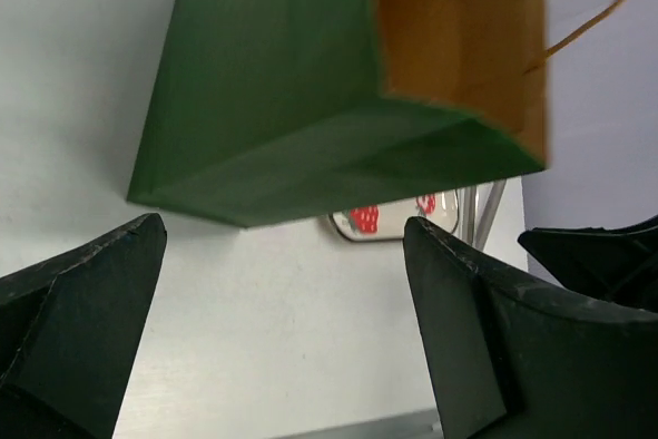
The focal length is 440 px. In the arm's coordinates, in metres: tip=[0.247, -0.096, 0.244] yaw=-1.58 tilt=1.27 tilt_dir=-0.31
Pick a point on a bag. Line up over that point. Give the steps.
Bag: at (354, 55)
Where the gripper would land: (79, 260)
Gap right in the image ≈ 0.011 m
Gap up in the image ≈ 0.058 m
Image right, in the arm's axes = (cos(yaw), sin(yaw)) = (cos(-1.58), sin(-1.58)) = (-0.009, -1.000)
Image up, in the arm's axes = (-sin(yaw), cos(yaw)) = (1.000, -0.009)
Move = gap right × image right + gap up × image up = 0.011 × (-0.009, -1.000) + 0.058 × (1.000, -0.009) = (0.058, -0.012) m
Target = tip + move = (0.247, -0.096) + (0.058, -0.012) = (0.305, -0.108) m
Distance to move = √(0.058² + (-0.012)²) = 0.059 m
Already lined up (within 0.02 m)? 0.059 ≥ 0.02, so no
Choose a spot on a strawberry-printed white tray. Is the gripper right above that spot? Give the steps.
Strawberry-printed white tray: at (379, 222)
Where the gripper would land: (79, 260)
Gap right in the image ≈ 0.333 m
Gap up in the image ≈ 0.062 m
Image right, in the arm's axes = (cos(yaw), sin(yaw)) = (cos(-1.58), sin(-1.58)) = (-0.009, -1.000)
Image up, in the arm's axes = (-sin(yaw), cos(yaw)) = (1.000, -0.009)
Move = gap right × image right + gap up × image up = 0.333 × (-0.009, -1.000) + 0.062 × (1.000, -0.009) = (0.059, -0.334) m
Target = tip + move = (0.247, -0.096) + (0.059, -0.334) = (0.306, -0.430) m
Distance to move = √(0.059² + (-0.334)²) = 0.339 m
Lined up (within 0.02 m)? 0.339 ≥ 0.02, so no
